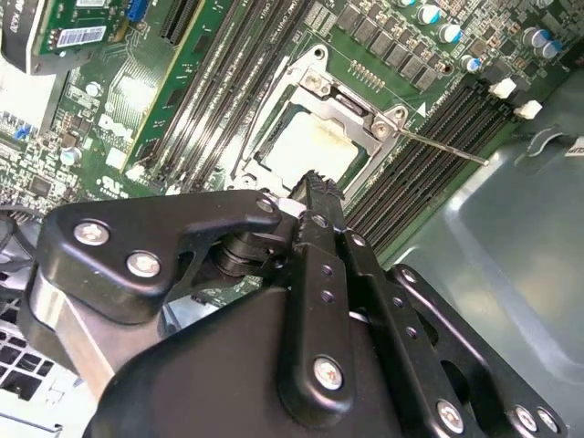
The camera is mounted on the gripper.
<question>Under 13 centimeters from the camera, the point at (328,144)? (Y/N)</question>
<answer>N</answer>
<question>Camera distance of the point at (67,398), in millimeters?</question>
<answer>The distance between the lens and the point at (67,398) is 207 millimeters.</answer>
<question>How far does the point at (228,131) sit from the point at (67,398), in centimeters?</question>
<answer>Between the point at (67,398) and the point at (228,131), the distance is 18.0 centimeters.</answer>
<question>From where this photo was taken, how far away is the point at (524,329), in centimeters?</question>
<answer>The camera sees the point at (524,329) at a depth of 15.1 centimeters.</answer>
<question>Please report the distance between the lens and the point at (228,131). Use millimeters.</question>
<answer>The camera sees the point at (228,131) at a depth of 207 millimeters.</answer>
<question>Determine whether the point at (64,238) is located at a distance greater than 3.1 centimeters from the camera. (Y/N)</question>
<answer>Y</answer>
